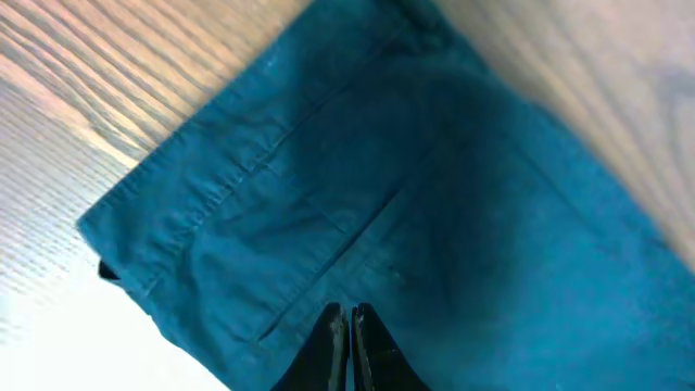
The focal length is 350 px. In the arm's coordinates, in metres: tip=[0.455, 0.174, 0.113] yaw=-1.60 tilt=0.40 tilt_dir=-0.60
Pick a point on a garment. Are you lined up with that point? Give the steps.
Garment: at (367, 180)
Going straight down, the gripper lands at: (305, 231)
Error right in the image ≈ 0.037 m
Error up in the image ≈ 0.028 m
Image right, in the arm's axes = (cos(yaw), sin(yaw)) = (cos(-1.60), sin(-1.60)) = (-0.029, -1.000)
Image up, in the arm's axes = (-sin(yaw), cos(yaw)) = (1.000, -0.029)
Move = error right · image right + error up · image up = 0.037 · (-0.029, -1.000) + 0.028 · (1.000, -0.029) = (0.027, -0.038) m
Target = tip + move = (0.455, 0.174) + (0.027, -0.038) = (0.482, 0.136) m
Length of the move = √(0.027² + (-0.038)²) = 0.047 m
Lined up (within 0.02 m)? 0.047 ≥ 0.02, so no
